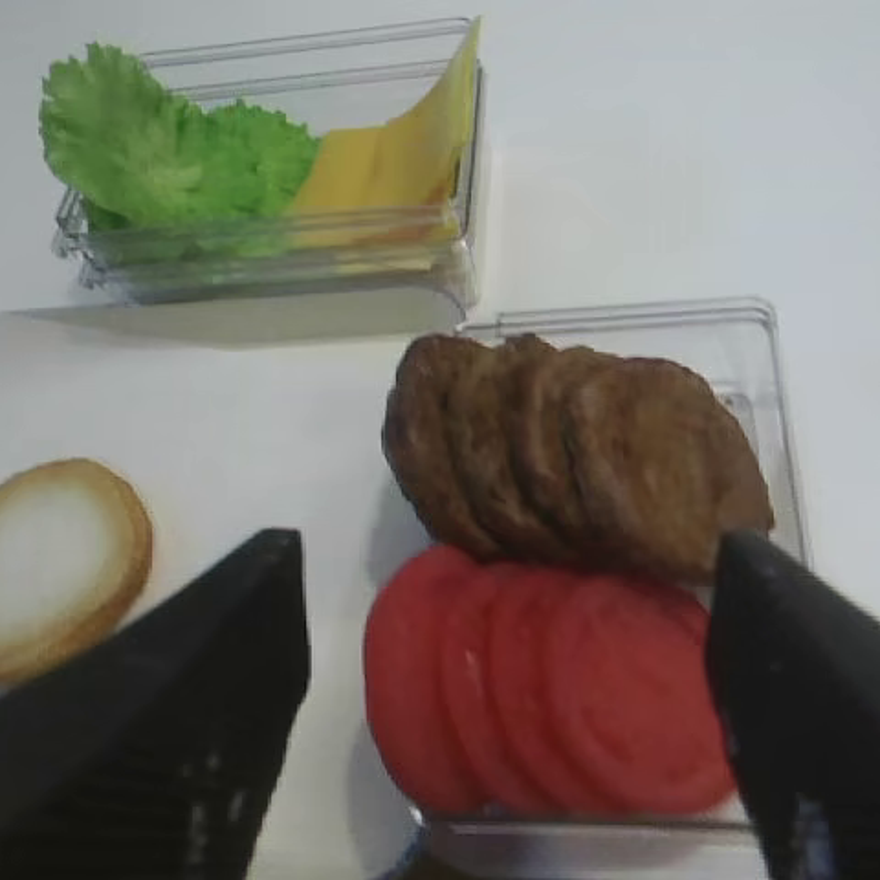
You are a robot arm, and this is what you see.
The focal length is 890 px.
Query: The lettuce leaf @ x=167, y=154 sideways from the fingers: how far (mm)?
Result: 173 to the left
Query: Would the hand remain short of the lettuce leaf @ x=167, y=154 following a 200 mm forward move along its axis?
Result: Yes.
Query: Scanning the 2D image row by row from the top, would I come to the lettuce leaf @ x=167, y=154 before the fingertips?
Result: Yes.
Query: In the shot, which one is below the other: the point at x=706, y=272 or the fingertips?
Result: The fingertips.
